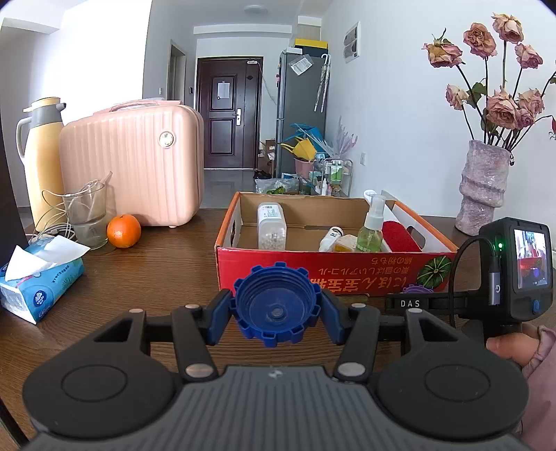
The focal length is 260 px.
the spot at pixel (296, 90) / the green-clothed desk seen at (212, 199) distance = Not in view
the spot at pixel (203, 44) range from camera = 355.3 centimeters
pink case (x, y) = (132, 162)
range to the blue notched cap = 14.3 centimeters
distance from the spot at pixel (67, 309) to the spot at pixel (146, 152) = 28.5 centimeters
